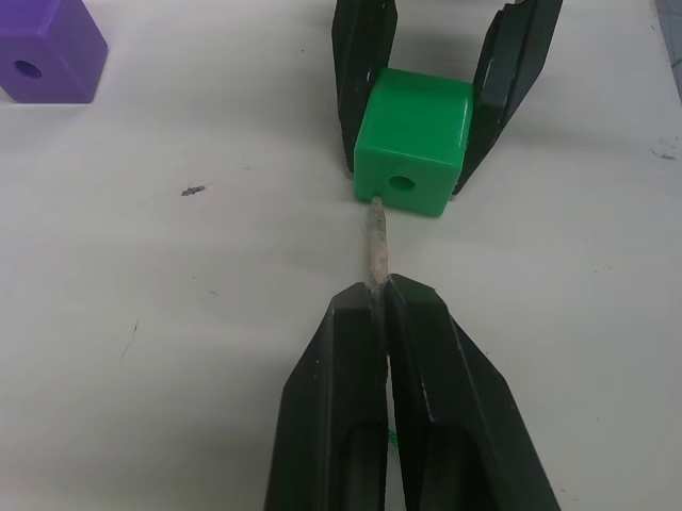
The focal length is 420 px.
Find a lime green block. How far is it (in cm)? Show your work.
Pixel: (410, 144)
Endpoints: (398, 207), (425, 74)
Span in the image = √((425 − 398)² + (207 − 74)²) = 136 px
Actual span ≈ 3.8 cm
Depth = focal length × actual span ÷ span in the image = 420 × 3.8 ÷ 136 = 11.7 cm
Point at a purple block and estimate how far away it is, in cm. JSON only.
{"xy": [53, 45], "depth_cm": 13.2}
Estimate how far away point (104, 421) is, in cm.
10.3
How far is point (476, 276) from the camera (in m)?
0.120
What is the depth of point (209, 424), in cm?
10.2
